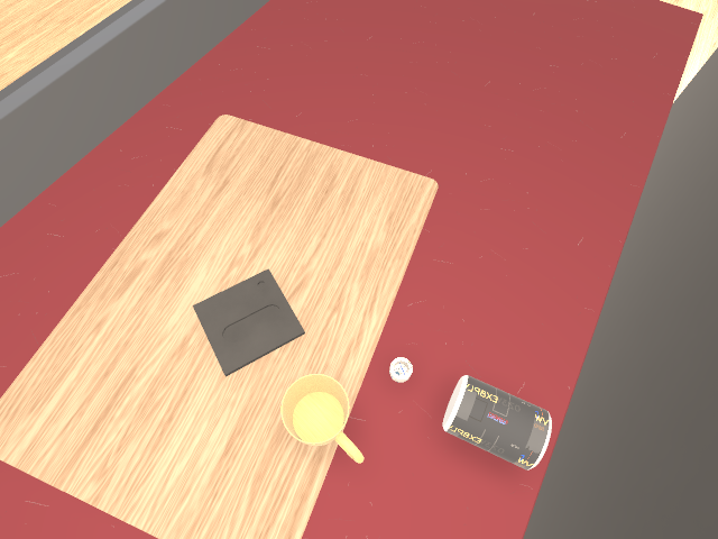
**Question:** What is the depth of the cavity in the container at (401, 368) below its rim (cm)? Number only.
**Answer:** 1.3

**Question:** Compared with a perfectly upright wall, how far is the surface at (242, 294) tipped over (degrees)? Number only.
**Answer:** 90

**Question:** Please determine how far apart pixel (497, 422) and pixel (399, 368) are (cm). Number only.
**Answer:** 14.7

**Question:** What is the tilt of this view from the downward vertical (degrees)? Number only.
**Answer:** 29

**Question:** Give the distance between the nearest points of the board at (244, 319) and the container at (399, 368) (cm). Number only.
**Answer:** 12.8

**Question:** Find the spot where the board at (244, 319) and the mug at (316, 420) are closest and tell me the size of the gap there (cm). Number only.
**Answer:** 7.5

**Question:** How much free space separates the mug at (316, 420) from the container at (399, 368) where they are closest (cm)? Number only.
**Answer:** 7.3

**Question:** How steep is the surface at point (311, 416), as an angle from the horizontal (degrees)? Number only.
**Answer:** 0

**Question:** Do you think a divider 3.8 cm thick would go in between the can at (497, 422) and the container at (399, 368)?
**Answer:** Yes

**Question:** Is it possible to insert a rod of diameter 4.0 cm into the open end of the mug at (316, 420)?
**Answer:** Yes

